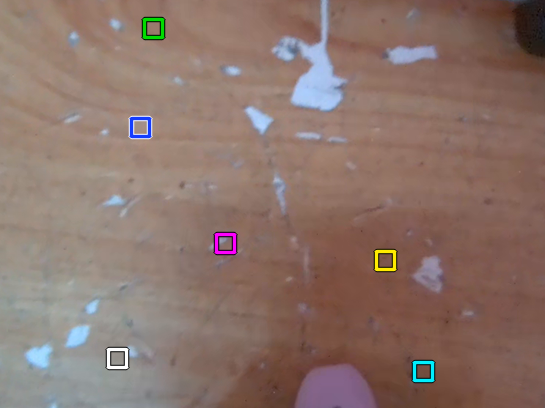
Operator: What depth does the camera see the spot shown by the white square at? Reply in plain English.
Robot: Estimated at 10.6 centimeters.
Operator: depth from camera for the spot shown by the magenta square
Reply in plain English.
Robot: I'd say 10.4 centimeters.
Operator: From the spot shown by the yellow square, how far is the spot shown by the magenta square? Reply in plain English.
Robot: Approximately 3.3 centimeters.
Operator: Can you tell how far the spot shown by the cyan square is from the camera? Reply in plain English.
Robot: Roughly 9.9 centimeters.
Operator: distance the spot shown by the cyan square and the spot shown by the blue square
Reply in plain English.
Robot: roughly 7.5 centimeters
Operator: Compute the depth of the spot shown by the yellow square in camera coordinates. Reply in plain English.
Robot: 10.0 centimeters.
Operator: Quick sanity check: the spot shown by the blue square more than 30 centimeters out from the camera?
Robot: no
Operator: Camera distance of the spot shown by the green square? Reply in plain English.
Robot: That's 10.6 centimeters.
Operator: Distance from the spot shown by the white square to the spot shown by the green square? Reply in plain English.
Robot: Roughly 6.3 centimeters.
